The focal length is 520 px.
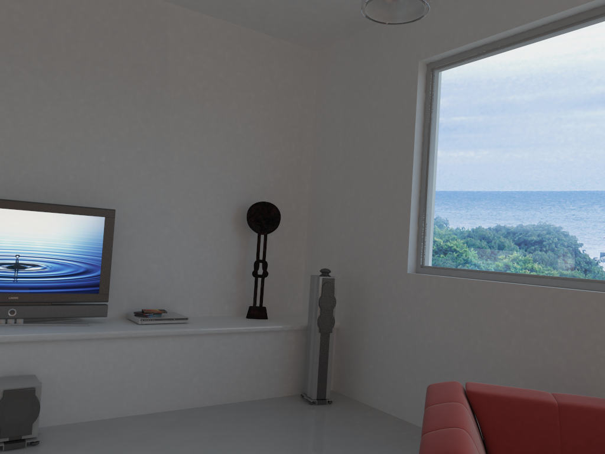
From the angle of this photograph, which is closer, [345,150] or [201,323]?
[201,323]

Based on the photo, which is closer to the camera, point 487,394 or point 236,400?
point 487,394

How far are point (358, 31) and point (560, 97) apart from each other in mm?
2239

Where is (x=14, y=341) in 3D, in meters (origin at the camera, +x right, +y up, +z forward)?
(-1.92, -0.76, 3.49)

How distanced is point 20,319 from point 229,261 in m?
1.87

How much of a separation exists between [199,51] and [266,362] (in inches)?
116

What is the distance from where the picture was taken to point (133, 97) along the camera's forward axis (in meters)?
4.58

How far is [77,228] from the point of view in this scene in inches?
161

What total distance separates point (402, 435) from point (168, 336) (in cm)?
195

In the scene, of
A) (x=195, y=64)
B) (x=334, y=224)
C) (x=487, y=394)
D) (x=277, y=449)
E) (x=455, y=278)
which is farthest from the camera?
(x=334, y=224)

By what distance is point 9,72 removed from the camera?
4.04 meters

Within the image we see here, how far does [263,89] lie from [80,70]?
5.73ft

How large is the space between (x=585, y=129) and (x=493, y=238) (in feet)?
3.16

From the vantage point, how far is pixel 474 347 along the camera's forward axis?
379cm

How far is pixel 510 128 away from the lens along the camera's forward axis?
151 inches

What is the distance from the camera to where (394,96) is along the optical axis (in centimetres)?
467

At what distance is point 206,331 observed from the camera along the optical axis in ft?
14.0

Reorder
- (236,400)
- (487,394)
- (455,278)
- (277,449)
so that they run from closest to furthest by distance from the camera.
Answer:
(487,394)
(277,449)
(455,278)
(236,400)

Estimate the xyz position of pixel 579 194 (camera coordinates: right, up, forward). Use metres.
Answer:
(1.78, 0.21, 3.38)

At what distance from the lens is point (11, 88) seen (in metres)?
4.05

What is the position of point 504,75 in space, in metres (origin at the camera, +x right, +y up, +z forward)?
(1.51, 1.13, 3.90)

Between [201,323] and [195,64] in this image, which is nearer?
[201,323]

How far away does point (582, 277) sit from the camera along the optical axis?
332cm
